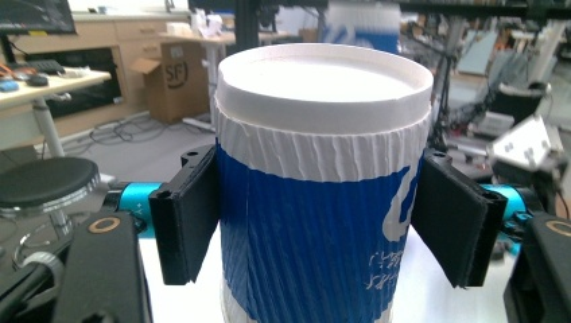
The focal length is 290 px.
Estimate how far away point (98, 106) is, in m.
2.303
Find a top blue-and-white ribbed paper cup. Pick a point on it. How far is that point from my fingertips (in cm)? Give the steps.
Where the fingertips would meet: at (312, 177), depth ≈ 11.2 cm
Top blue-and-white ribbed paper cup: at (322, 113), depth ≈ 6.2 cm
Ahead = object depth - fingertip depth = 6.2 - 11.2 = -5.0 cm
Right of the fingertips ≈ -0.3 cm
Down from the fingertips ≈ -1.7 cm
Distance = sqrt(ahead^2 + right^2 + down^2) = sqrt((-5.0)^2 + (-0.3)^2 + (-1.7)^2) = 5.3 cm
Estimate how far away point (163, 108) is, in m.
2.405
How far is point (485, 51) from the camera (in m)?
4.454
